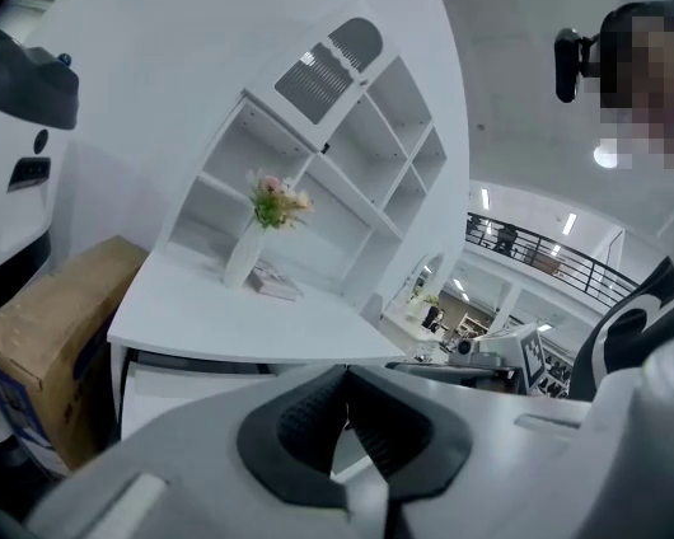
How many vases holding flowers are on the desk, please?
One vase
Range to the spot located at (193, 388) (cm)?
Maybe 33.4 centimetres.
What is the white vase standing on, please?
The white desk
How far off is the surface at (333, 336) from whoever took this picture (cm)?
I'd say 66.7 centimetres.
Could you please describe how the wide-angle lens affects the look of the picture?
The scene looks curved and tilted, with strong fisheye-style distortion.
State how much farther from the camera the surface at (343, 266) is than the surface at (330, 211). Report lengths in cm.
Close to 22.4 centimetres.
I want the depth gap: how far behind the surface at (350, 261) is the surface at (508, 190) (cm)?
My estimate is 245.9 centimetres.
